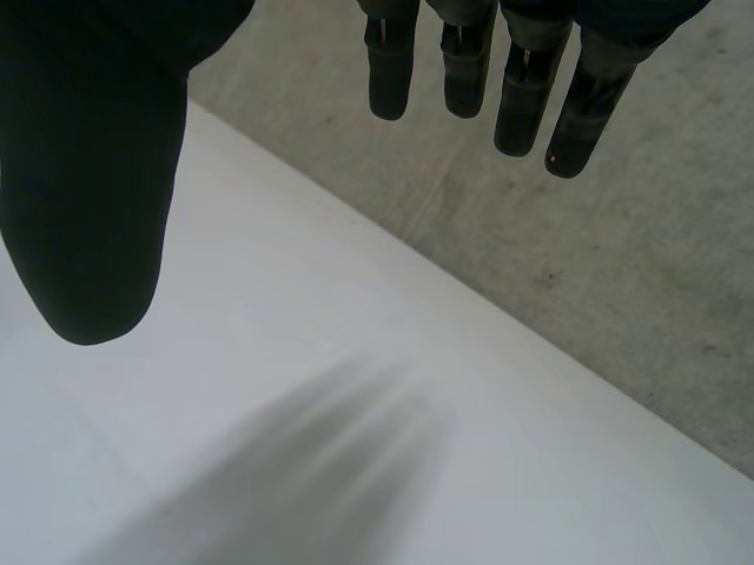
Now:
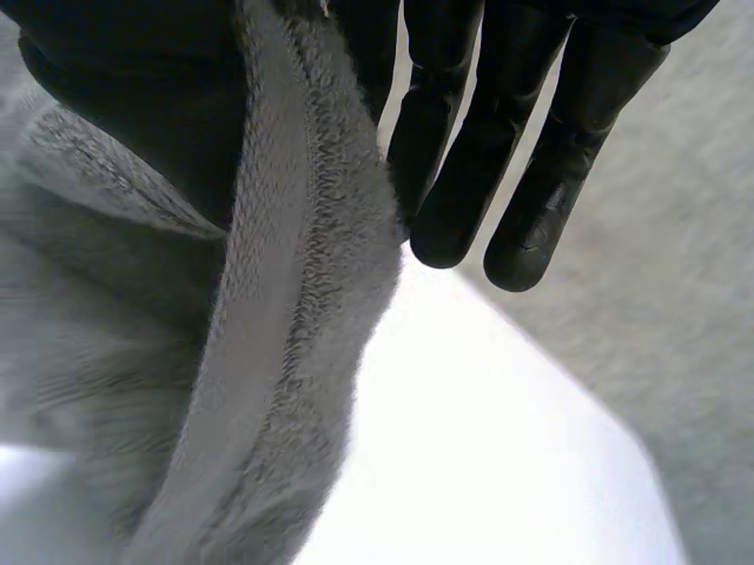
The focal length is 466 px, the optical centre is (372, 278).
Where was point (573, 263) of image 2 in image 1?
[709, 336]
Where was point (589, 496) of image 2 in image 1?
out of view
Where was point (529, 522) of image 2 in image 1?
out of view
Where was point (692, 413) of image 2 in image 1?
out of view
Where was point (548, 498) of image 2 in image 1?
out of view
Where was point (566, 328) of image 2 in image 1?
[715, 411]
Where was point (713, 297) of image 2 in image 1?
out of view
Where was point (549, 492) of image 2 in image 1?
out of view
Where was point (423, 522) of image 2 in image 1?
out of view
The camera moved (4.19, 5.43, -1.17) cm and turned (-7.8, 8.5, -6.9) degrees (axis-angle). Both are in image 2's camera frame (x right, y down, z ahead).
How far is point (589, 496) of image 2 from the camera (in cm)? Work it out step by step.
Same point in image 1: out of view, so can't triangulate
Estimated depth ≈ 43.4 cm
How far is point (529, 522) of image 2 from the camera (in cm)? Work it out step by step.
Same point in image 1: out of view, so can't triangulate
Estimated depth ≈ 34.8 cm
